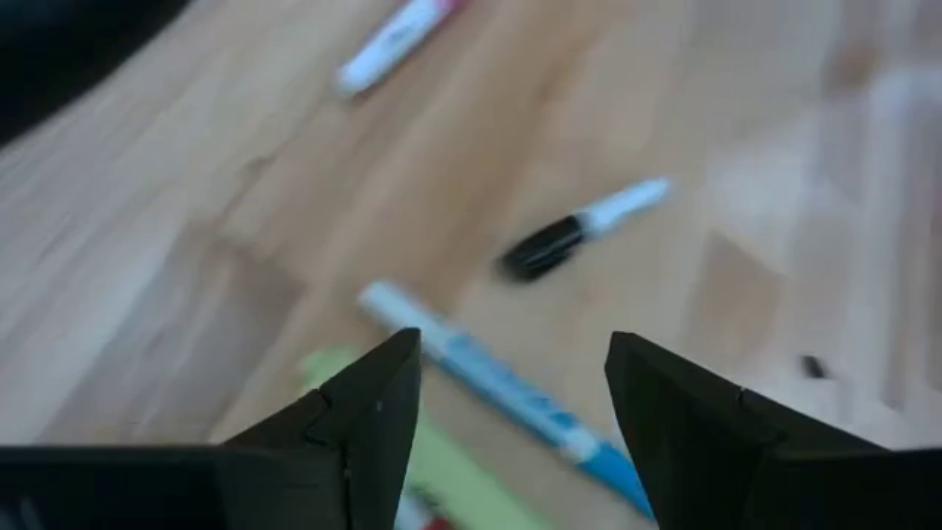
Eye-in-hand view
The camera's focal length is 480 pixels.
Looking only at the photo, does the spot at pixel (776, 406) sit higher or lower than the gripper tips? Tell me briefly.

The spot at pixel (776, 406) is lower in the photo.

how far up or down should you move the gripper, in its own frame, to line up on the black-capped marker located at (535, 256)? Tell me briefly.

Target offset 0.3 cm up.

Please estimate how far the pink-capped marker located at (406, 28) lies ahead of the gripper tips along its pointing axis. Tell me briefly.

Roughly 9.3 cm.

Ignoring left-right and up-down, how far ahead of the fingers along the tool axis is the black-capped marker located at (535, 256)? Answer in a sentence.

It's 6.1 cm.

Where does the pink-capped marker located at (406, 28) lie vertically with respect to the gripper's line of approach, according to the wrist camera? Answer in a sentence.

You need 7.8 cm up.

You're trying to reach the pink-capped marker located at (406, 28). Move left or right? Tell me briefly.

Easy: left.

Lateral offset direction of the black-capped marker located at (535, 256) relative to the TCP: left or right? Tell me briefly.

Right, as far as I can tell.

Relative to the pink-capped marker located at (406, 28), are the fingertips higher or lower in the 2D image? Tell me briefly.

In the 2D image, the fingertips appear lower than the pink-capped marker located at (406, 28).

